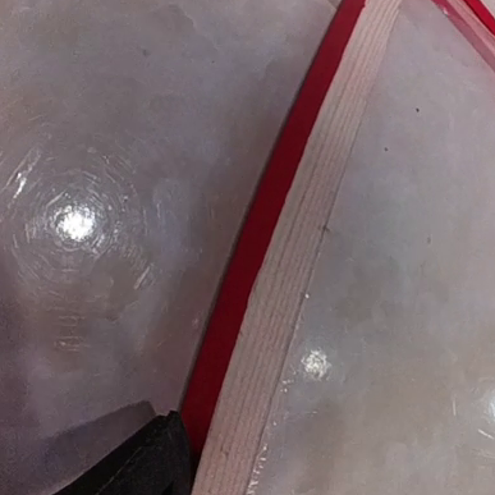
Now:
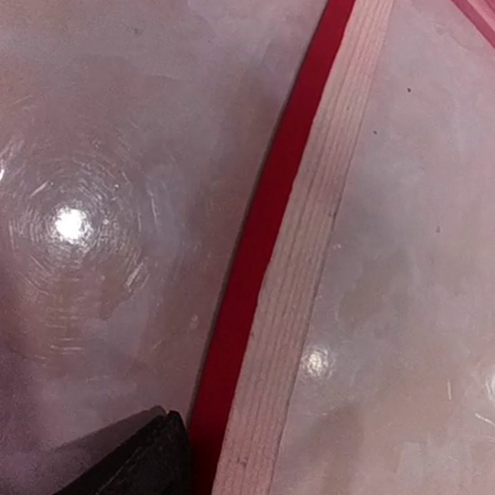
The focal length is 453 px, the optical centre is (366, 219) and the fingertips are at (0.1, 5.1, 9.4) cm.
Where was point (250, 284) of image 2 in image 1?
[241, 289]
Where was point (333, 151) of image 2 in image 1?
[326, 166]
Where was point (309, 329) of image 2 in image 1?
[295, 332]
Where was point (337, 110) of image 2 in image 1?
[332, 128]
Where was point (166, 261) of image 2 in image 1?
[171, 267]
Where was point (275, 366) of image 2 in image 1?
[261, 365]
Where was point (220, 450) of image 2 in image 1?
[205, 440]
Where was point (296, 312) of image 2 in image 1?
[282, 316]
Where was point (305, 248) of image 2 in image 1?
[294, 257]
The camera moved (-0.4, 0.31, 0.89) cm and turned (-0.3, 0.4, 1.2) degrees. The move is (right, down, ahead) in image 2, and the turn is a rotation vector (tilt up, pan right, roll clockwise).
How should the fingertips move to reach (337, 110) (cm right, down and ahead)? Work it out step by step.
Same point in image 1: (332, 128)
Lens distortion: small
With the camera's turn undone = (332, 128) rotated by (0.3, -0.4, -1.2) degrees = (327, 126)
Parallax in y = 126 - 110 = 16 px
Pixels from centre = 126 - 219 = -93 px
Depth = (focal length × move down - pixels from centre × move ahead) / parallax = (453 × 0.31 - (-93) × 0.89) / 16 = (140.43 - (-82.77)) / 16 = 223.2 / 16 = 13.9 cm
Right of the camera = (x - centre x) × depth / focal length = (337 - 366) × 13.9 / 453 = -0.9 cm
Down from the camera = (y - centre y) × depth / focal length = (110 - 219) × 13.9 / 453 = -3.3 cm
Offset = (right, down, depth) - fingertips = (-0.9, -3.3, 13.9) - (0.1, 5.1, 9.4) = (-1.0, -8.4, 4.5) cm
Between the fingers? no
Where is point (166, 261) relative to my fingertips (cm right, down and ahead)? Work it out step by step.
Same point in image 1: (171, 267)
Lens distortion: too large to triangulate
Estimated depth ≈ 10.5 cm
Right of the camera ≈ -5.0 cm
Down from the camera ≈ 1.0 cm
Offset = (right, down, depth) - fingertips = (-5.0, 1.0, 10.5) - (0.1, 5.1, 9.4) = (-5.1, -4.1, 1.1) cm
Between the fingers? no
